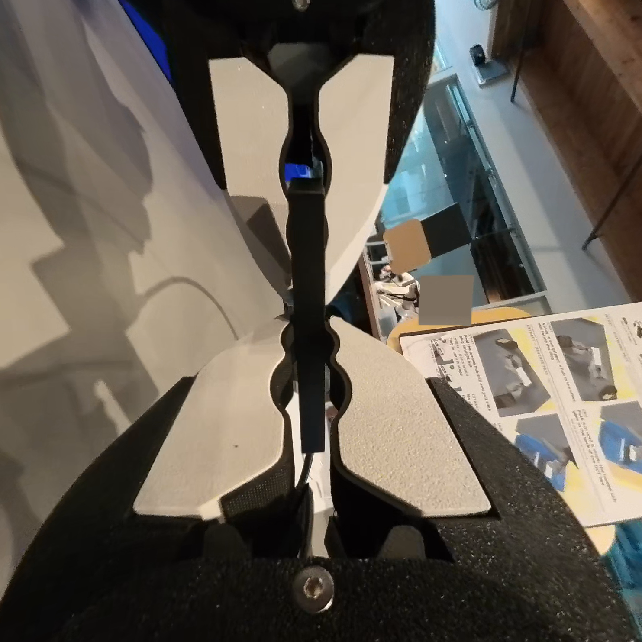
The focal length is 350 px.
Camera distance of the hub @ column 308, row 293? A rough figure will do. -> Estimated at 0.12m.
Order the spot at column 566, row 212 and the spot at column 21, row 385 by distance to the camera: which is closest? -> The spot at column 21, row 385 is closest.
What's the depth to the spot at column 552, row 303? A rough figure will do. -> Roughly 3.77m from the viewpoint.
